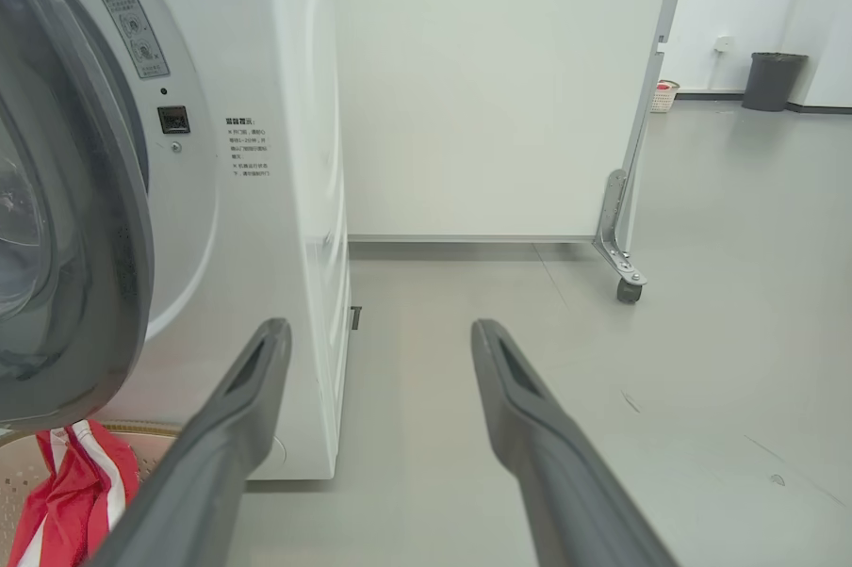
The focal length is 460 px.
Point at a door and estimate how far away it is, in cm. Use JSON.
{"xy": [118, 235], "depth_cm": 26.8}
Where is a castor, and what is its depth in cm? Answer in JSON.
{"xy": [630, 291], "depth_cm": 92.1}
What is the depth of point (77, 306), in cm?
31.2
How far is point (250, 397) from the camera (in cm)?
8.5
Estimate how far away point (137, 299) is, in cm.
29.0
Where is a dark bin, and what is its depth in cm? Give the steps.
Pixel: (773, 80)
Endpoints: (748, 76), (793, 85)
Size in the image = sqrt((793 - 748)^2 + (85 - 76)^2) = 46 px
Actual size ≈ 23.7 cm
Depth = focal length * actual size / size in the image = 460 * 23.7 / 46 = 237.0 cm
